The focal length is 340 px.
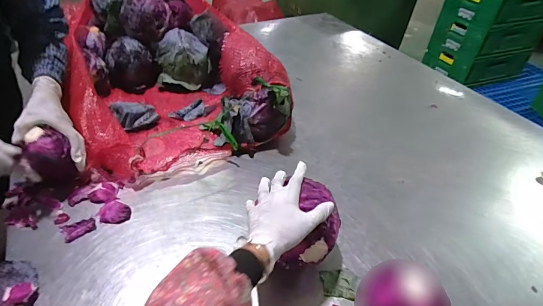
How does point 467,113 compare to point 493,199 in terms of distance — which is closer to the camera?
point 493,199

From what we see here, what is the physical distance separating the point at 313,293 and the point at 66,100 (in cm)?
65.6

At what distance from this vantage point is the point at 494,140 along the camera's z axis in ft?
3.104

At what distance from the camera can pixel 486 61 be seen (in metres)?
2.314

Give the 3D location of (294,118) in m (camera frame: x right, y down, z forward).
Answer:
(0.062, -0.095, 0.934)

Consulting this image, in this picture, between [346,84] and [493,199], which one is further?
[346,84]

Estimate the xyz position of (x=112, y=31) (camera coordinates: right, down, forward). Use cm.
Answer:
(-47.2, -35.9, 99.1)

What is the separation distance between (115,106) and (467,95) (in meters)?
1.030

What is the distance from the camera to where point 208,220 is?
0.661m

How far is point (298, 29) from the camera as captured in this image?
4.645ft

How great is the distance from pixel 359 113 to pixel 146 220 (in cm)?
65.9

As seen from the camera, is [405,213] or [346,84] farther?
[346,84]

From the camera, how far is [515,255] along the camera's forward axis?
0.645 meters

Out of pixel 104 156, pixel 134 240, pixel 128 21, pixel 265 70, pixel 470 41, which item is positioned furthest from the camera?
pixel 470 41

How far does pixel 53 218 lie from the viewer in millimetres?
628

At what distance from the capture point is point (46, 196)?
634mm

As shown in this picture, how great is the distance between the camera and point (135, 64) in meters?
0.936

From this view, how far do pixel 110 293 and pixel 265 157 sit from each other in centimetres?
42.1

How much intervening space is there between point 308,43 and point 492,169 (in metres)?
0.749

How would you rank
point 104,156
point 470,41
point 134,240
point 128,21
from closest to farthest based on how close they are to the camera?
point 134,240 → point 104,156 → point 128,21 → point 470,41

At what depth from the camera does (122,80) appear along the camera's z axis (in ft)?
3.089

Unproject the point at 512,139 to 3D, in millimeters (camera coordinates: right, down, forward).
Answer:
(640, -36, 947)

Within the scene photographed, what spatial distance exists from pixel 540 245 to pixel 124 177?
83.1cm
